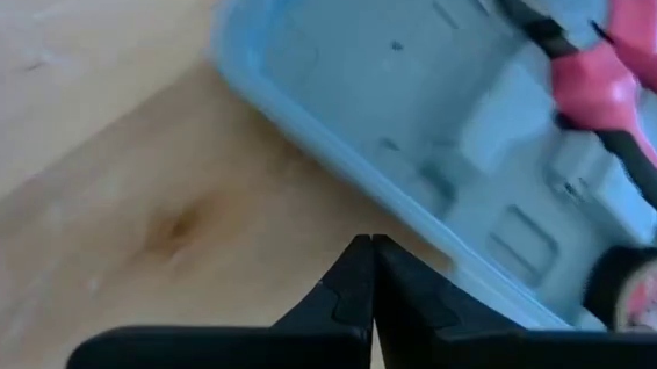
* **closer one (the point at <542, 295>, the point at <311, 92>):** The point at <311, 92>
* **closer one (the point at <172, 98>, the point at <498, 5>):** The point at <172, 98>
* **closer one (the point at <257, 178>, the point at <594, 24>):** The point at <257, 178>
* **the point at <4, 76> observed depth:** 8 centimetres
